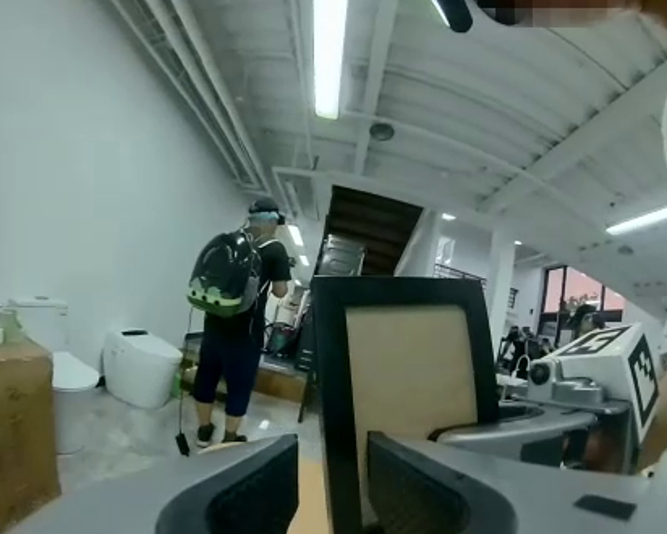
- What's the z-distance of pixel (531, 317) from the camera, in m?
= 4.626
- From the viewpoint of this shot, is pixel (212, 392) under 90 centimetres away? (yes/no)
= No.
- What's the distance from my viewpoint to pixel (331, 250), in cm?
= 293.4
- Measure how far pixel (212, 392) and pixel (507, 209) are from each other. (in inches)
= 141.9
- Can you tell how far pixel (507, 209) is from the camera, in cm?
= 274.2
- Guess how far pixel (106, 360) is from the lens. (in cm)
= 135.0
